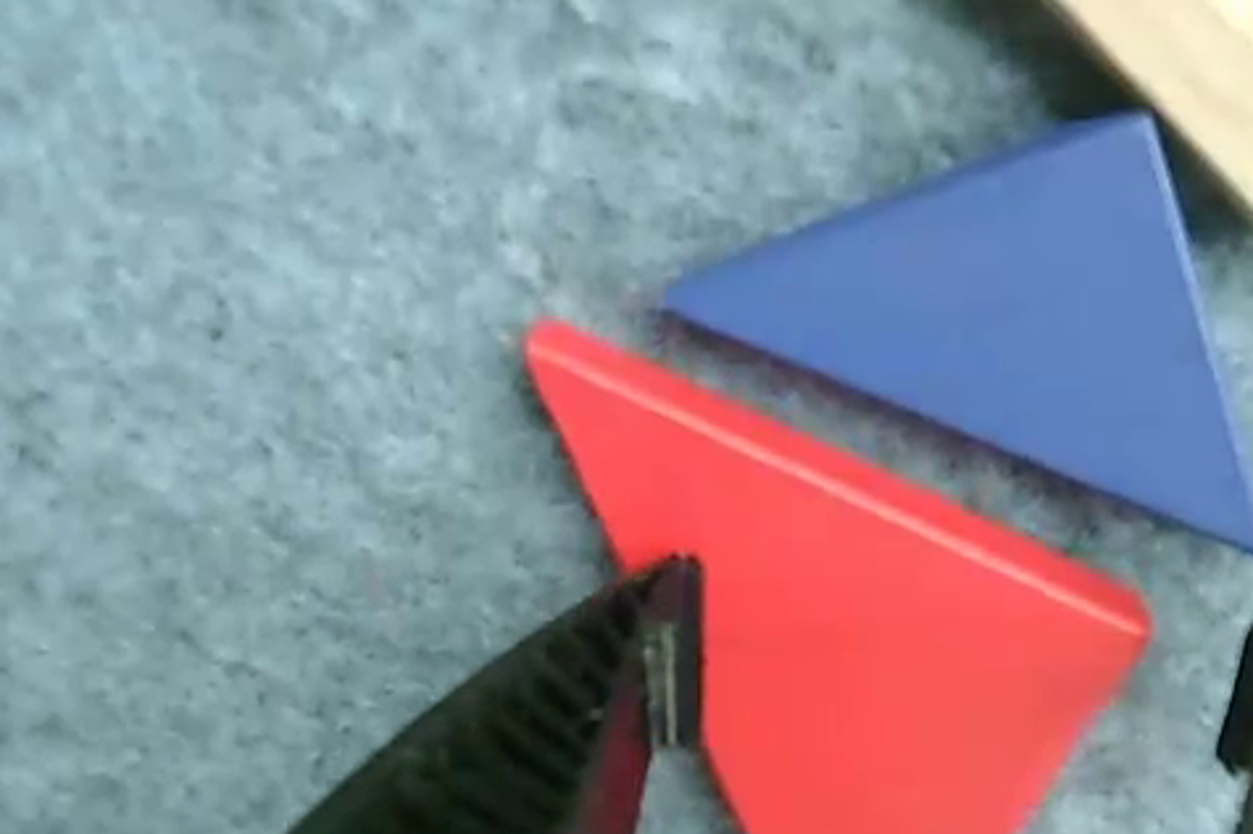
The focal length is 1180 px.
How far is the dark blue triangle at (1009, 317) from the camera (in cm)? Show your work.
Real span: about 3.1 cm
Edge pixels: (962, 433), (1091, 119)
Span in the image = sqrt((1091 - 962)^2 + (433 - 119)^2) = 339 px
Depth = focal length * real span / span in the image = 1180 * 3.1 / 339 = 10.8 cm
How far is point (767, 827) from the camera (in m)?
0.13
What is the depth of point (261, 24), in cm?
11.2
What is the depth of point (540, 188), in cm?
11.6
